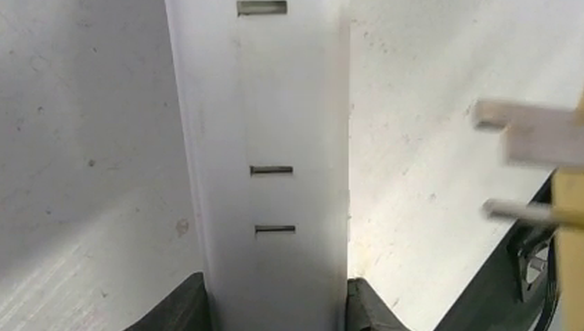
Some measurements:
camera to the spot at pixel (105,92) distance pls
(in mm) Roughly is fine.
Approximately 156 millimetres
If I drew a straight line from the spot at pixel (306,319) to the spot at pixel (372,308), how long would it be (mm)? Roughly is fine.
Approximately 18 millimetres
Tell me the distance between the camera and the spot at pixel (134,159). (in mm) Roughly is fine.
Approximately 168 millimetres
